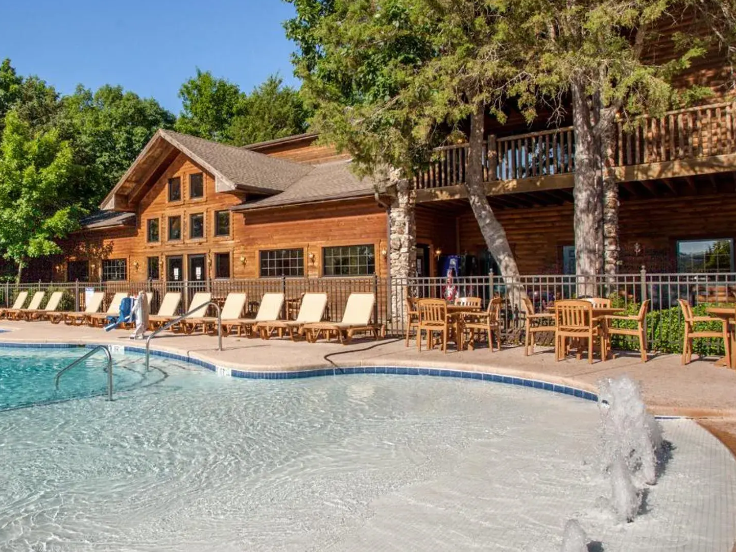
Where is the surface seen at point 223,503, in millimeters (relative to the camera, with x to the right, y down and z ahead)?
(-1104, 1728, 4552)

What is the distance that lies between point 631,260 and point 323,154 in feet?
39.0

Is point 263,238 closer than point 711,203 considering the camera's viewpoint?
No

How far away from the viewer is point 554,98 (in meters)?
13.0

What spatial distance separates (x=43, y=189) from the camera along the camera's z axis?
71.4ft

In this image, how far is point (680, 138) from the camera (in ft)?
44.4

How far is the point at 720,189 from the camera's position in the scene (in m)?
14.9

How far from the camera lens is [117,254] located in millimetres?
23293

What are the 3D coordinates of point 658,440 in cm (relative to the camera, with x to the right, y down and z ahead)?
(240, 139, 565)

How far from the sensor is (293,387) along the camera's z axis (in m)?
8.88

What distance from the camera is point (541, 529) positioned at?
4.02m

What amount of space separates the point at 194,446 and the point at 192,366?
16.1 feet

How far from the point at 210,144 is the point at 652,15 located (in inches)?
608

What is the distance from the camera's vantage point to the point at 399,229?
51.1ft

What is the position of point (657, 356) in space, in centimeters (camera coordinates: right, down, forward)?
(445, 127, 1054)

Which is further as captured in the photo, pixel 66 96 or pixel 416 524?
pixel 66 96

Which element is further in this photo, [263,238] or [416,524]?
[263,238]

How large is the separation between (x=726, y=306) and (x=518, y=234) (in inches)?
300

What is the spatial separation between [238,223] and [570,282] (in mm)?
11218

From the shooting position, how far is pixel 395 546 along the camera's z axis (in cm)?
378

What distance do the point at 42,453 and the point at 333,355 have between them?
234 inches

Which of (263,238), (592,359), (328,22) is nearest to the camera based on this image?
(592,359)

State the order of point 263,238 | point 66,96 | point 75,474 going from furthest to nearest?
point 66,96 → point 263,238 → point 75,474
